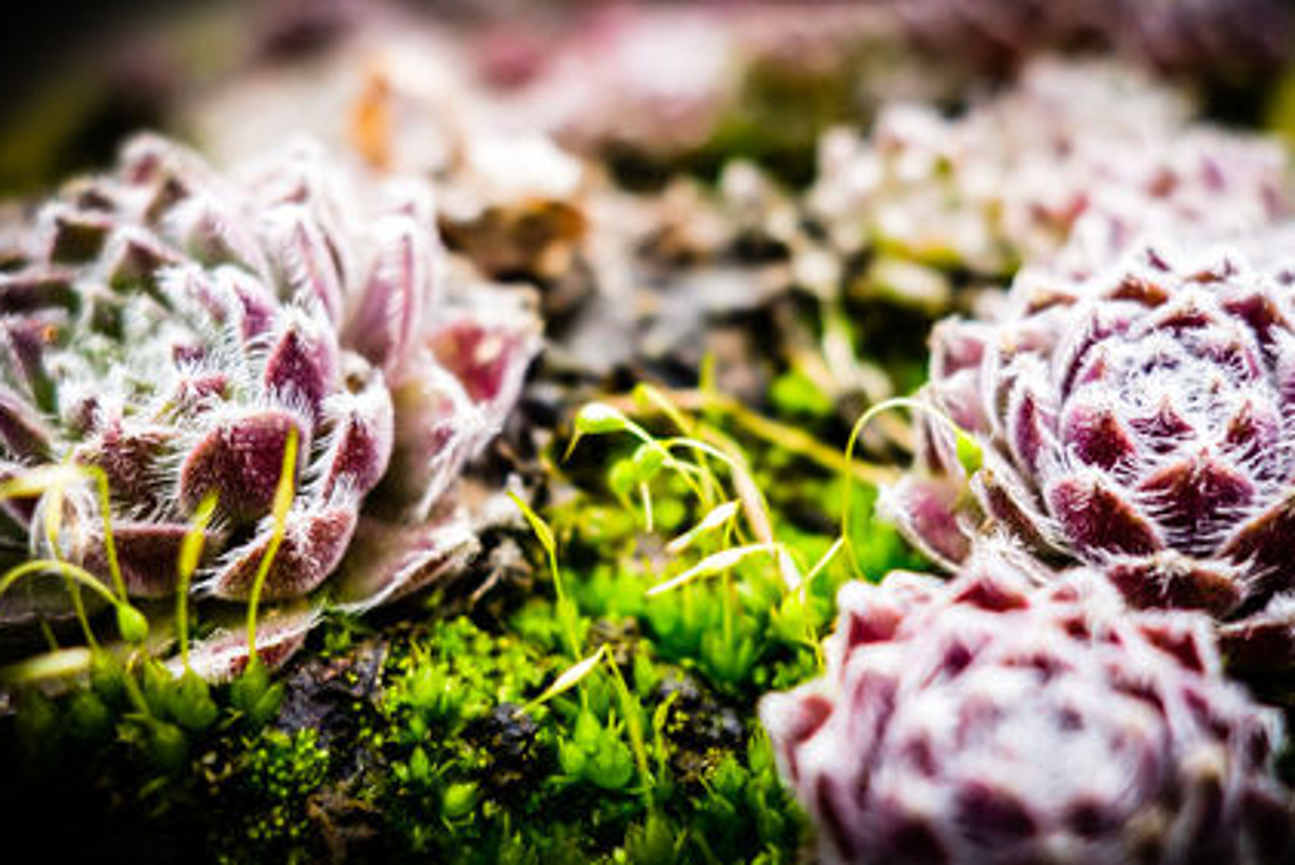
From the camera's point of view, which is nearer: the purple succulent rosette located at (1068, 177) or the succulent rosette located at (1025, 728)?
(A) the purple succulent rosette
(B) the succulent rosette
(B)
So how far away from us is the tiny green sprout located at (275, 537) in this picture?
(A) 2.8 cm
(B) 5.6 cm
(B)
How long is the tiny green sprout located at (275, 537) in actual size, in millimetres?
12 mm
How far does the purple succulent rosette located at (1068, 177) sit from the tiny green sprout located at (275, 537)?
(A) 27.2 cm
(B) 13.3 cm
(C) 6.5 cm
(C)
